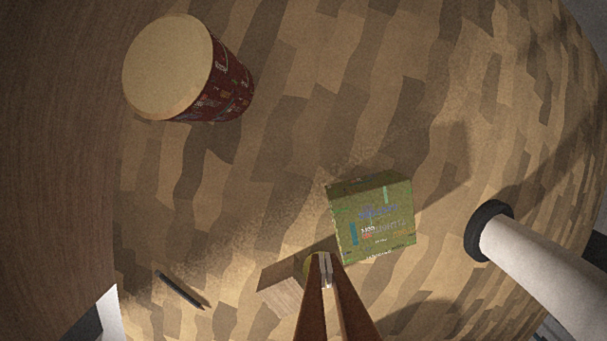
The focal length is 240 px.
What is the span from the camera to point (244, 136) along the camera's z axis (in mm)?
234

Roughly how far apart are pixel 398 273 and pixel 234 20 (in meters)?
0.356

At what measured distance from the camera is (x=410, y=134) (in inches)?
9.22

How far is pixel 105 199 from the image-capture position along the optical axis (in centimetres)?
47.2

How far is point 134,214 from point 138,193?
0.033 meters

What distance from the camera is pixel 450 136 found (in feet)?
0.768

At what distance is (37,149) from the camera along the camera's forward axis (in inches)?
8.80

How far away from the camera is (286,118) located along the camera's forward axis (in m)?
0.231

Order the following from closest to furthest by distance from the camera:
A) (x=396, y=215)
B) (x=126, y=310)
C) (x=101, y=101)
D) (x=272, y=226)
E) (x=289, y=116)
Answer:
(x=396, y=215), (x=289, y=116), (x=272, y=226), (x=126, y=310), (x=101, y=101)

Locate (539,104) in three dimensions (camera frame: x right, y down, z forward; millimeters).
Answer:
(362, -101, 223)

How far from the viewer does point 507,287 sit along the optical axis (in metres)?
0.281

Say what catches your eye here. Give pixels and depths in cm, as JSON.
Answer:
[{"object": "block", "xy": [283, 286], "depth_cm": 21.6}, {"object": "box", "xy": [372, 215], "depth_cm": 19.7}, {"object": "can", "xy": [184, 74], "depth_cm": 10.7}, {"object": "pencil", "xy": [178, 290], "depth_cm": 26.4}]

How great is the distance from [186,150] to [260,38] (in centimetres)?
14.3

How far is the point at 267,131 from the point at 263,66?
0.067m

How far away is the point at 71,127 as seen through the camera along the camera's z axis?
0.302 m

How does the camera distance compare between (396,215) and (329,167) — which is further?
(329,167)

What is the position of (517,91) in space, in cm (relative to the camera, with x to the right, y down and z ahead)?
(29.9, -11.1, 22.1)

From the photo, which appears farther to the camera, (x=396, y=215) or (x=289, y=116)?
(x=289, y=116)
